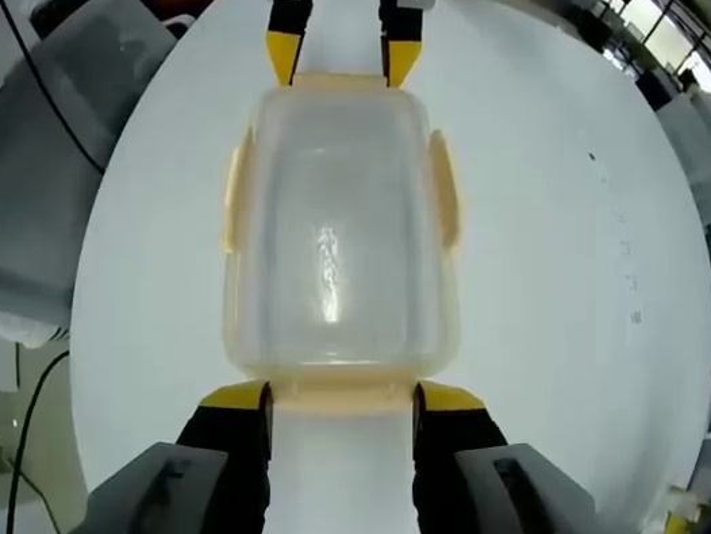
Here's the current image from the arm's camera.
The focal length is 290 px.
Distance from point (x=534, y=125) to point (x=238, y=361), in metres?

0.38 metres

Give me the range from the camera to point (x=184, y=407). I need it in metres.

0.16 metres

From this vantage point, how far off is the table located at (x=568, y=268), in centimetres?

22 centimetres

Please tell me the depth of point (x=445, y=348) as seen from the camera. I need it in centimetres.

19 centimetres

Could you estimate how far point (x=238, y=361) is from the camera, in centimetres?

17 centimetres

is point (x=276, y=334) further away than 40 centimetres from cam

no

